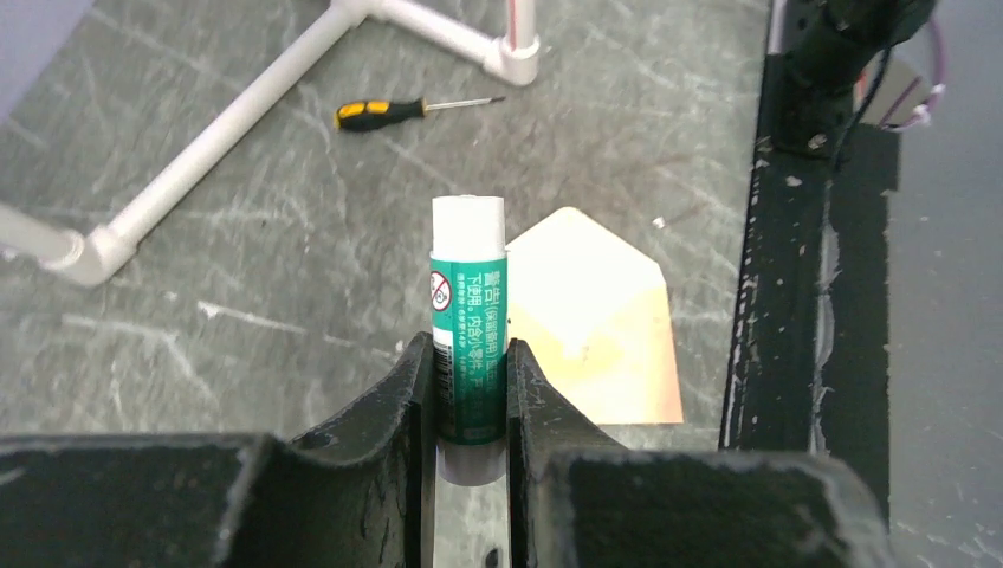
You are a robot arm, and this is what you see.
[request] How long is the green glue stick in actual size?
[reply] That's around 0.060 m.
[request] how wide the green glue stick is?
[reply] Roughly 0.018 m.
[request] So how far away from us is the green glue stick in this picture?
[reply] Roughly 0.122 m.
